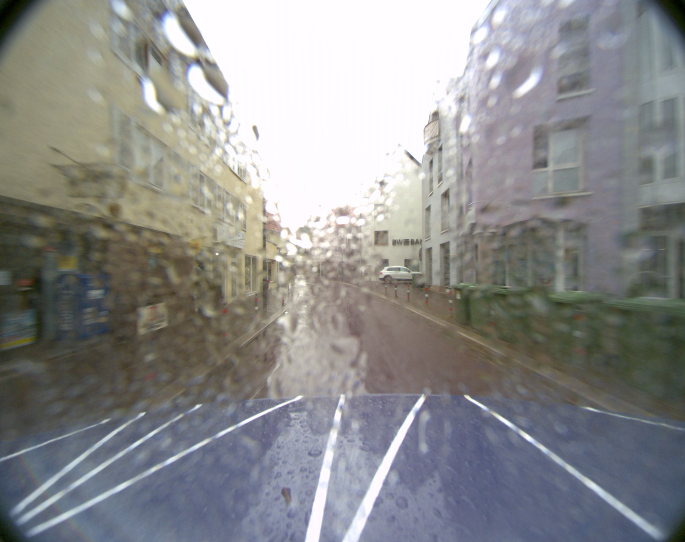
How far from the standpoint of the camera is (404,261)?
2724cm

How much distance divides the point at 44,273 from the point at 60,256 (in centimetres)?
45

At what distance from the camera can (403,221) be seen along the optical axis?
27.2 metres

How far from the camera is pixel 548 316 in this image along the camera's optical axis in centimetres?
377

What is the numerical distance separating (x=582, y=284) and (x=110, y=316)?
12108 millimetres

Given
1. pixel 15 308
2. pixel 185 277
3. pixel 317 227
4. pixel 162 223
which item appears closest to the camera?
pixel 15 308

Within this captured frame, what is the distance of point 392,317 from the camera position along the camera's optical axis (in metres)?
8.13

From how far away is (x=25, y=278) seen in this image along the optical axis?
4021mm

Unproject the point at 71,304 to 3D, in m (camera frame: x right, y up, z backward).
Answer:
(-4.96, -0.55, -4.38)

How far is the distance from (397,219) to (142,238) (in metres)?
24.5

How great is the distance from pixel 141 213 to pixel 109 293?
2.16 m

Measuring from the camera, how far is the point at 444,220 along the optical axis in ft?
45.3

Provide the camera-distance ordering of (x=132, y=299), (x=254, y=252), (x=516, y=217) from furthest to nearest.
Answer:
(x=254, y=252), (x=516, y=217), (x=132, y=299)

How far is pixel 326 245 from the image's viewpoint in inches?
1515

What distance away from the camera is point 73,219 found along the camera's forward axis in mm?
4516

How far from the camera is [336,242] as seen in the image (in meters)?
38.2

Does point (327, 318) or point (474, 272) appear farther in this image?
point (474, 272)

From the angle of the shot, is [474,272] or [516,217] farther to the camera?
[474,272]

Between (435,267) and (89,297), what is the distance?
14.8 metres

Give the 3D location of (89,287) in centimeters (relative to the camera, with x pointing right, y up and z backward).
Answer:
(-492, -26, -465)

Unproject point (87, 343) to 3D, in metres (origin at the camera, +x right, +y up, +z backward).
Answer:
(-4.91, -1.33, -4.62)

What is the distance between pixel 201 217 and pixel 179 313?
353 cm

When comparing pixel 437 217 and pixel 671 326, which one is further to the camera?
pixel 437 217
